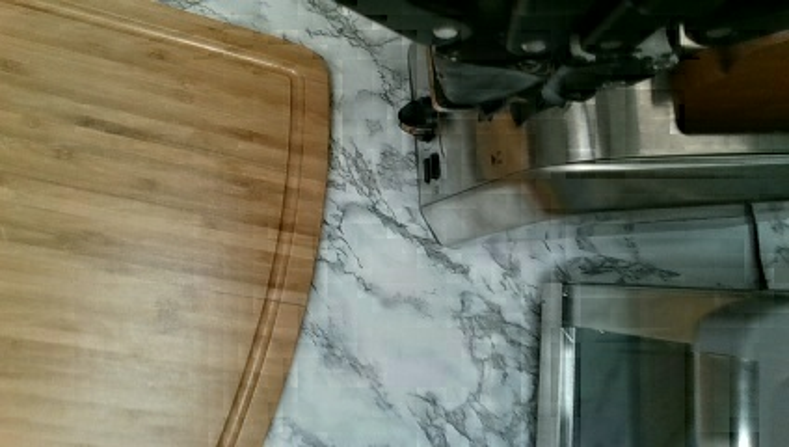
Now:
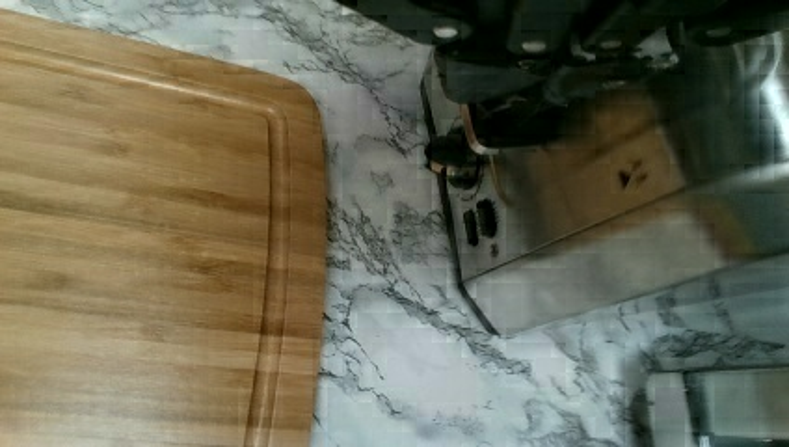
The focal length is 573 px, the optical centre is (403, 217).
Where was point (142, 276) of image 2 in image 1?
[202, 186]
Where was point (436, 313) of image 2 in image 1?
[404, 226]
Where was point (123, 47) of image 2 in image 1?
[191, 20]
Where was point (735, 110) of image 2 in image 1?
[550, 131]
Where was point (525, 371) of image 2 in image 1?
[464, 272]
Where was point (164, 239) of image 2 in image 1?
[217, 161]
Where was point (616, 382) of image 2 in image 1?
[532, 286]
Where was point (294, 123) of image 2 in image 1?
[310, 82]
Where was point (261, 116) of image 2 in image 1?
[286, 76]
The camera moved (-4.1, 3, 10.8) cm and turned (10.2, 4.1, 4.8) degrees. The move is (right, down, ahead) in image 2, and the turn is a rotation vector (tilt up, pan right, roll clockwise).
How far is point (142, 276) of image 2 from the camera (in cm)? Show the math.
Same point in image 1: (202, 186)
Lens distortion: small
Without the rotation = (202, 186) rotated by (-10.2, -4.1, -4.8) degrees = (155, 308)
Disparity in y = 308 - 276 = 32 px
Pixels from centre = 308 - 217 = 91 px
Depth = (focal length · move down - pixels from centre · move ahead) / disparity = (573 · 3 - 91 · 10.8) / 32 = (1719 - 982.8) / 32 = 736.2 / 32 = 23.0 cm
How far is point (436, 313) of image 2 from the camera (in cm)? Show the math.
Same point in image 1: (404, 226)
Lens distortion: small
Without the rotation = (404, 226) rotated by (-10.2, -4.1, -4.8) degrees = (368, 331)
Disparity in x = 368 - 436 = -68 px
Pixels from centre = 368 - 403 = -35 px
Depth = (focal length · move right - pixels from centre · move ahead) / disparity = (573 · (-4.1) - (-35) · 10.8) / (-68) = (-2349.3 - (-378)) / (-68) = -1971.3 / (-68) = 29.0 cm
